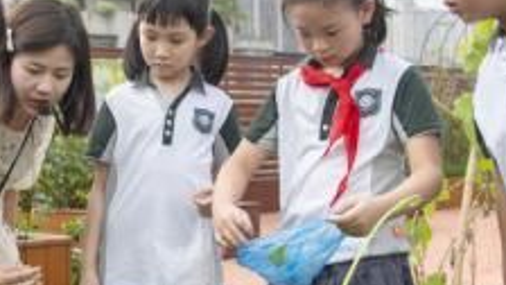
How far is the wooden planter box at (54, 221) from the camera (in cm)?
603.9
